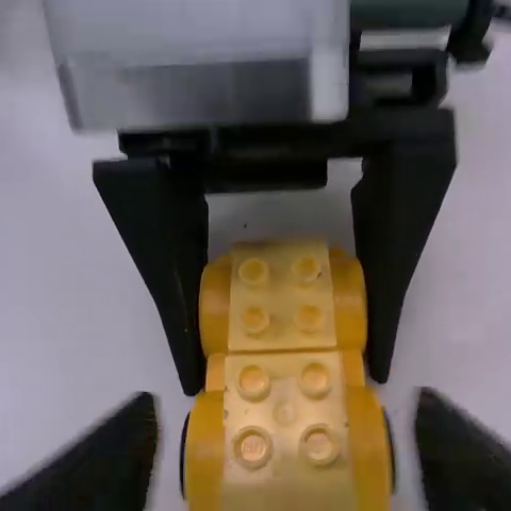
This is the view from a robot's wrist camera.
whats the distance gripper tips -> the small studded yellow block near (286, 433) 0.5 inches
